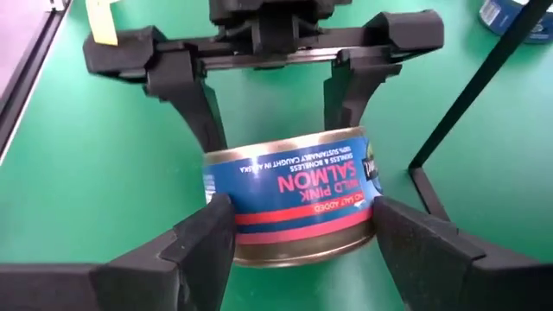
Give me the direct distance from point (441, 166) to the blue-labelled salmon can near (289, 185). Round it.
Roughly 16 centimeters in a straight line.
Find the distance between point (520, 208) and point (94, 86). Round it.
I get 34 centimeters.
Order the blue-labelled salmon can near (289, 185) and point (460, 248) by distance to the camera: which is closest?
Point (460, 248), by the look of it.
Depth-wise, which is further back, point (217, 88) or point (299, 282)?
I think point (217, 88).
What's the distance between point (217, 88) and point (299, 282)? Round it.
17 centimeters or so.
